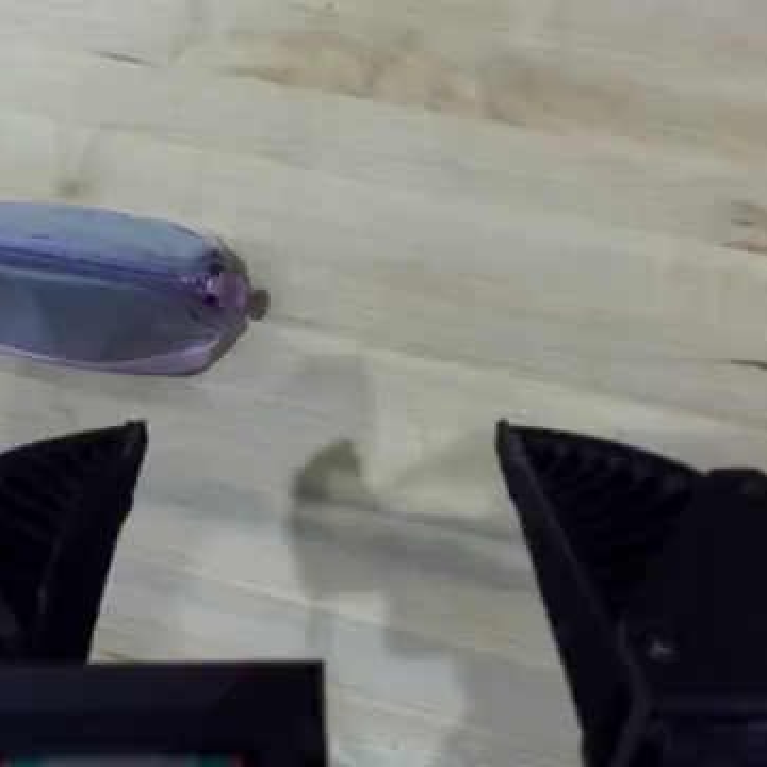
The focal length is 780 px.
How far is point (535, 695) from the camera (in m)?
0.407
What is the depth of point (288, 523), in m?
0.430
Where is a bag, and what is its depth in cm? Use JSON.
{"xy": [79, 286], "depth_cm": 35.9}
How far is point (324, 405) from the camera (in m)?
0.433
